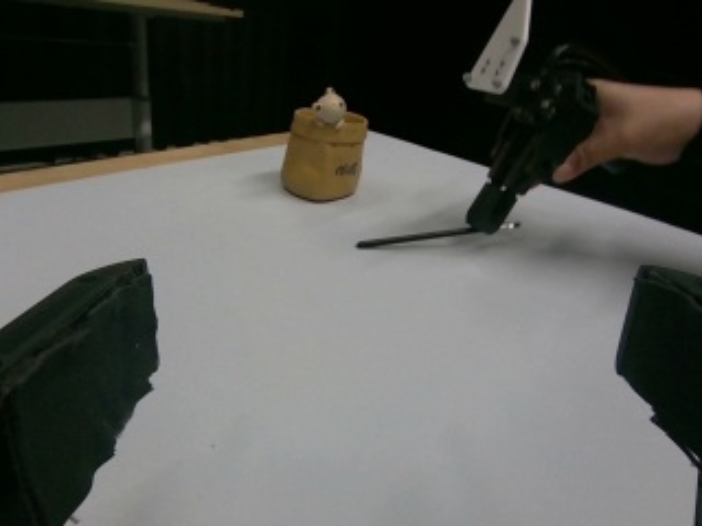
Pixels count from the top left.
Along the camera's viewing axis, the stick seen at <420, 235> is 41cm out.
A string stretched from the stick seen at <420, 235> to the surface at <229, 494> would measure 28cm.
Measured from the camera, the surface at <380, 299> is 33cm away.
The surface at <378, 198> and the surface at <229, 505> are 38cm apart.
